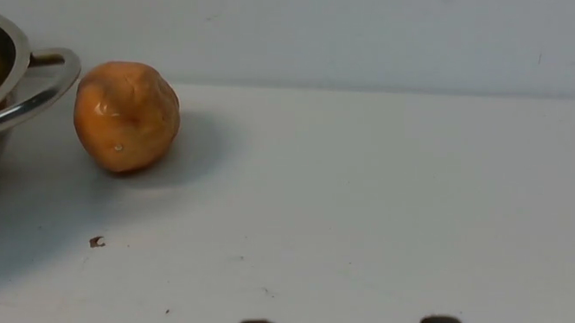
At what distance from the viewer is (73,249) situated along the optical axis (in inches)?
16.83

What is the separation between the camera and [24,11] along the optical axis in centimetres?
60.0

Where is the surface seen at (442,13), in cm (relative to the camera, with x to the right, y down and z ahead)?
(10.9, -10.4, 54.9)

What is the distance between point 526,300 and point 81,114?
26.7cm

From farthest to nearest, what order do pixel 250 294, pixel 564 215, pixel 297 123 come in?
pixel 297 123
pixel 564 215
pixel 250 294

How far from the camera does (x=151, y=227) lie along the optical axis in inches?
17.43

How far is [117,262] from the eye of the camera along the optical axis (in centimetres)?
41.6

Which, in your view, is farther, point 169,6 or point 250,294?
point 169,6

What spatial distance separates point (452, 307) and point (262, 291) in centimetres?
9.3

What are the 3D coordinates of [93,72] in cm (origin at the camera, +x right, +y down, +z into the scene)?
(-11.5, -5.3, 47.5)

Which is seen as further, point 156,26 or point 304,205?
point 156,26

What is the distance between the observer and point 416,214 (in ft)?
1.451

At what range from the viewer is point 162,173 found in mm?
494

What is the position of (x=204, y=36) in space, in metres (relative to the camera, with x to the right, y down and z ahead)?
(-0.061, -0.093, 0.588)

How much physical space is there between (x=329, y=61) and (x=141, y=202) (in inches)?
7.58

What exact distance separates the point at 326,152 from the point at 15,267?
0.200 m

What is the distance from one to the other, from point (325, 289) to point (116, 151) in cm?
15.4

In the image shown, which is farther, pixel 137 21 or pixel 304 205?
pixel 137 21

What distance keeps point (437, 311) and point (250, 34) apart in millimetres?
285

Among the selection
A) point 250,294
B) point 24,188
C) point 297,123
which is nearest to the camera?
point 250,294

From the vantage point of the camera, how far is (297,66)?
589 mm

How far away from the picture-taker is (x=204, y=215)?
0.451m

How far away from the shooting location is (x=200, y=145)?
1.714ft
